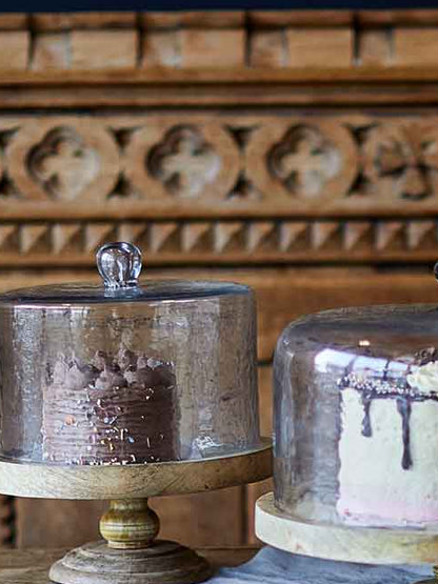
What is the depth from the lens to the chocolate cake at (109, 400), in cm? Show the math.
Edge pixels: (41, 409), (177, 409)
Physical span across the line of sight: about 10.8 cm
Span in the image = 177 - 41 = 136 px
Focal length: about 3150 px
Depth = focal length * physical span / span in the image = 3150 * 10.8 / 136 = 250.1 cm
